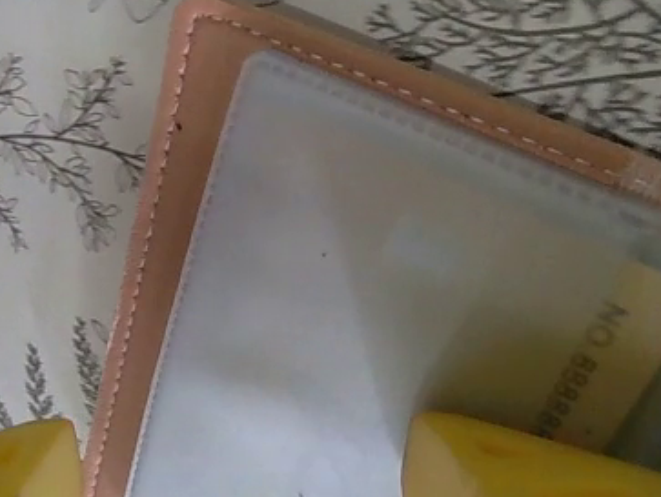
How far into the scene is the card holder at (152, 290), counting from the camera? around 117 millimeters
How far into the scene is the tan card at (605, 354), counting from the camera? around 85 millimeters
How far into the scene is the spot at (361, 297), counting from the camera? around 95 millimeters
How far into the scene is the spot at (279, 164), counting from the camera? around 94 millimeters
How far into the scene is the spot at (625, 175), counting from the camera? around 81 millimeters
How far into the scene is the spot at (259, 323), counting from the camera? around 102 millimeters
